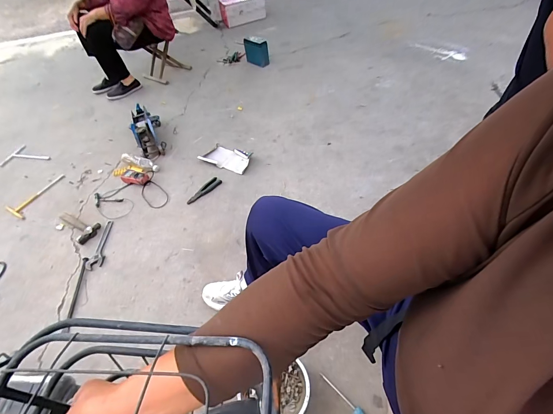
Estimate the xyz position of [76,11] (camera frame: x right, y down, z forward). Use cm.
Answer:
(-99.4, -97.0, 142.3)

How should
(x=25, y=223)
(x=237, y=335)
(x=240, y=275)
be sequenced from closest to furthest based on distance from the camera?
1. (x=237, y=335)
2. (x=240, y=275)
3. (x=25, y=223)

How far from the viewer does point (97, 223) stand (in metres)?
1.198

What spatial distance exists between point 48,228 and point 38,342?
1.164 m

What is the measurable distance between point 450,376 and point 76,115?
6.829 ft

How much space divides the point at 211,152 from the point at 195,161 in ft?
0.296

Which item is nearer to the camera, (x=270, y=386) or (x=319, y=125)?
(x=270, y=386)

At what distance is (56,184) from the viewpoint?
4.532 ft

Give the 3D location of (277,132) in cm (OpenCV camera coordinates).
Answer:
(0.3, -39.3, 151.8)

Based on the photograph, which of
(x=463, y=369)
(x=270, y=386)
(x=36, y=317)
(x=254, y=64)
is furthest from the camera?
(x=254, y=64)

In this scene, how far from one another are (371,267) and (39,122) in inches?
83.10

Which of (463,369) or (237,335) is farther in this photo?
(237,335)

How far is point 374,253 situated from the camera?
23.3 centimetres

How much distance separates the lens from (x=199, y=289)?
1017 mm

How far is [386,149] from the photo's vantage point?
4.582 ft

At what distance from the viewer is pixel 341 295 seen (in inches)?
10.18

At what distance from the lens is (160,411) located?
0.905 ft

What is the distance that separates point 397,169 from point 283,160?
52.0cm

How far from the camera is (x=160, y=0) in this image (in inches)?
56.13

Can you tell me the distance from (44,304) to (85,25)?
1.304 metres

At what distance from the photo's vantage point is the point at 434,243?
20.4cm

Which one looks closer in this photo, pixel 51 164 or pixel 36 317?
pixel 36 317

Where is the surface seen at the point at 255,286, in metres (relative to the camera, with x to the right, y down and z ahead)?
(-0.021, 0.082, 0.296)
